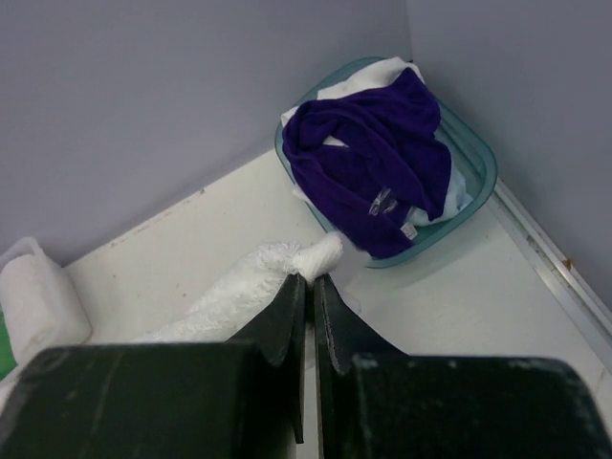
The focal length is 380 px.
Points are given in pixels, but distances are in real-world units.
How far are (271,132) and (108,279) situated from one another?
0.451m

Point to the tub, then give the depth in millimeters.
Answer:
(480,145), 512 millimeters

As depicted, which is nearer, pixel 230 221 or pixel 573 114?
pixel 573 114

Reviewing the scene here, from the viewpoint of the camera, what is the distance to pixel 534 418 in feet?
0.099

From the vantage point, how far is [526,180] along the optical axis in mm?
544

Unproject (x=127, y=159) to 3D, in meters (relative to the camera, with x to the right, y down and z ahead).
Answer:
(-0.338, -0.139, 0.678)

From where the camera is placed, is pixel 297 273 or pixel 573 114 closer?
pixel 297 273

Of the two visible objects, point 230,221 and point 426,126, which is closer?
point 426,126

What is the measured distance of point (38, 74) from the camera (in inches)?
20.30

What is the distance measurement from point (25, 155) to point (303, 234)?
0.471 meters

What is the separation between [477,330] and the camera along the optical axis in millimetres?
508

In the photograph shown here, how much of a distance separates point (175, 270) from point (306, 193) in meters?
0.322

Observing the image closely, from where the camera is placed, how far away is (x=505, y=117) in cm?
51.6

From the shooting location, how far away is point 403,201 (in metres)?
0.541

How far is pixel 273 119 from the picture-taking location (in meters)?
0.725

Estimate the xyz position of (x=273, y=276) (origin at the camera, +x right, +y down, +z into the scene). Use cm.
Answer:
(-1.5, 1.6, 14.4)

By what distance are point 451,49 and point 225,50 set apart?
0.348m

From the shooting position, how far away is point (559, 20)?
0.347 meters
